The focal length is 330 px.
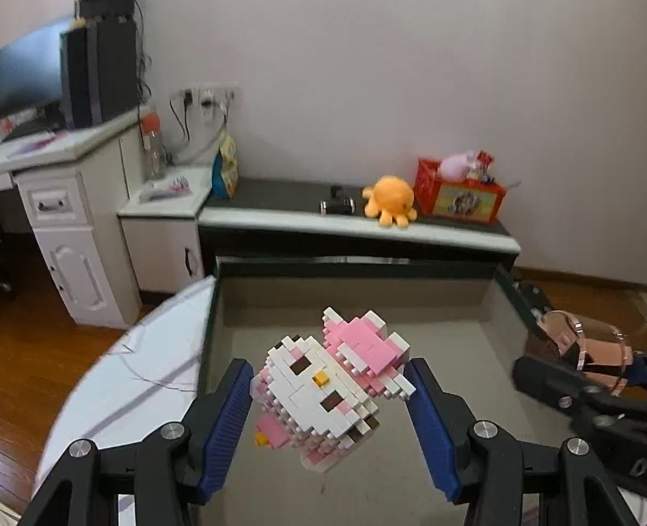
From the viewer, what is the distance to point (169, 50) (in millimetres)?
984

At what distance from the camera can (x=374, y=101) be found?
115.7 cm

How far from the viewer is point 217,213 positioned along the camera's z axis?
106.3cm

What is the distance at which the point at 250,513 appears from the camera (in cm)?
15.8

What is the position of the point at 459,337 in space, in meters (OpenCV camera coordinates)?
(0.133, 0.072, 0.301)

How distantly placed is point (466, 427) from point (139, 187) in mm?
1300

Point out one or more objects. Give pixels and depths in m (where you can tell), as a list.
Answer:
- grey-floored open box (441, 297): 0.324 m
- canister (586, 351)
- white desk (37, 162)

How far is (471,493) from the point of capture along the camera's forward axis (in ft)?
0.193

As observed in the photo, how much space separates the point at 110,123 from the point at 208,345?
103.9cm

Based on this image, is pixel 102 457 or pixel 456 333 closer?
pixel 102 457

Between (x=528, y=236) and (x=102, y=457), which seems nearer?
(x=102, y=457)

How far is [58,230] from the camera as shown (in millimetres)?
811

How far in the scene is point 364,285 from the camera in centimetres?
30.4

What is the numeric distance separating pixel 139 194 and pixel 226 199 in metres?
0.331

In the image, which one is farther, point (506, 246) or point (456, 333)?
point (506, 246)

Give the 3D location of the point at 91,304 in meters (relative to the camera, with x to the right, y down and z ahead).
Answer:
(-0.866, 0.142, 1.011)

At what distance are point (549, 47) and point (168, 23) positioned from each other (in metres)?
1.540

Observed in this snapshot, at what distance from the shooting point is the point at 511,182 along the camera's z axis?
1349 mm
